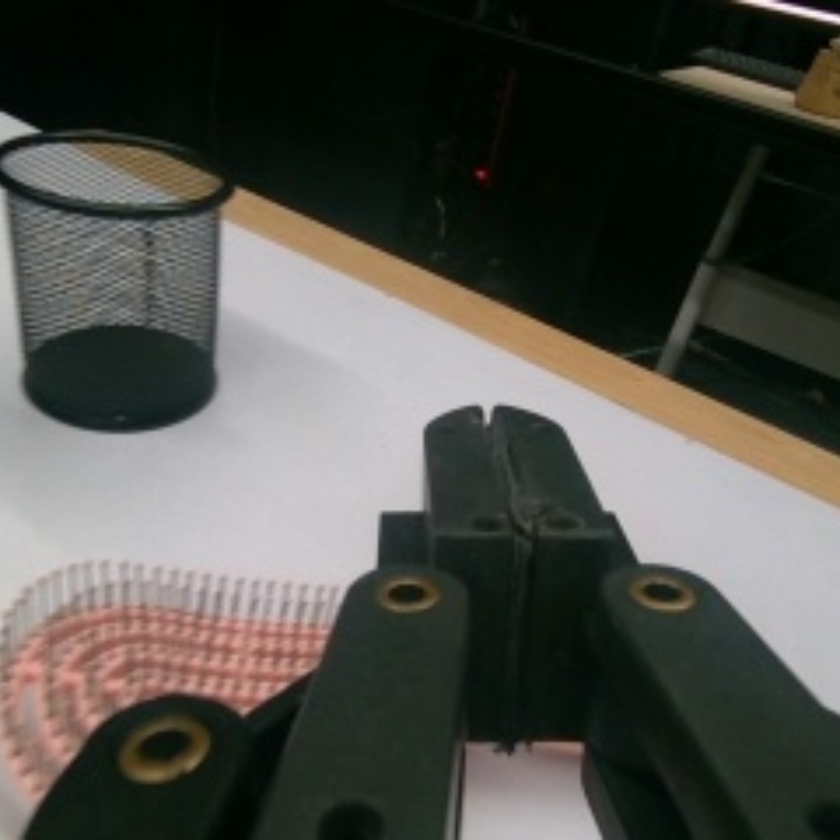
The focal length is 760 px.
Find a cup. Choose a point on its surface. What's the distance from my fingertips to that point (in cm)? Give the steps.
Where the fingertips would meet: at (481, 464), depth ≈ 11.2 cm
Cup: at (110, 278), depth ≈ 28.1 cm
Ahead = object depth - fingertip depth = 28.1 - 11.2 = 16.9 cm
Right of the fingertips ≈ -12.4 cm
Down from the fingertips ≈ -5.9 cm
Total distance = √(ahead² + right² + down²) = √(16.9² + (-12.4)² + (-5.9)²) = 21.8 cm
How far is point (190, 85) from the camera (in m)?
1.44
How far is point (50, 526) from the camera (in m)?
0.27
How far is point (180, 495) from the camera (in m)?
0.29
